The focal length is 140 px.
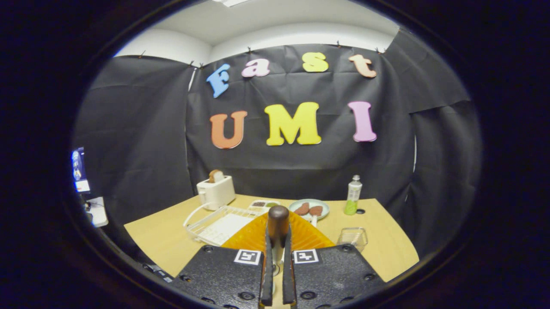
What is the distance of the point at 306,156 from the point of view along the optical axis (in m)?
0.870

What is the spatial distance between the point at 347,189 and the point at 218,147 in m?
0.979

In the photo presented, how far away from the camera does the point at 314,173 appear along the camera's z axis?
34.05 inches

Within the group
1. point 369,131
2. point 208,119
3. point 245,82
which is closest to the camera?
point 369,131

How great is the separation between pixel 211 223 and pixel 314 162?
70.4 cm

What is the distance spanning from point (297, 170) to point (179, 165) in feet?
3.113

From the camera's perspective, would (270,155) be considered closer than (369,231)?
No

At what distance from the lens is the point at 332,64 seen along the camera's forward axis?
76.3 cm

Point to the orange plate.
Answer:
[254, 236]

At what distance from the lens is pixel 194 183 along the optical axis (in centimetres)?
103.5

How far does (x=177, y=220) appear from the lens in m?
0.469

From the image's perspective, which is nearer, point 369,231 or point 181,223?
point 369,231

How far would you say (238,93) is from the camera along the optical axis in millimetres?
906

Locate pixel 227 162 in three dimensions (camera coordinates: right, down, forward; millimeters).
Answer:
(-380, 44, 978)

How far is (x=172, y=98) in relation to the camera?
785mm

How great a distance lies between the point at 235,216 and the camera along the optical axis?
0.558m

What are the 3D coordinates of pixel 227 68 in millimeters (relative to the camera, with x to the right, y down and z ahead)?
(-446, -885, 893)

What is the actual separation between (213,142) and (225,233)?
0.780 meters

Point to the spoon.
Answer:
(278, 223)
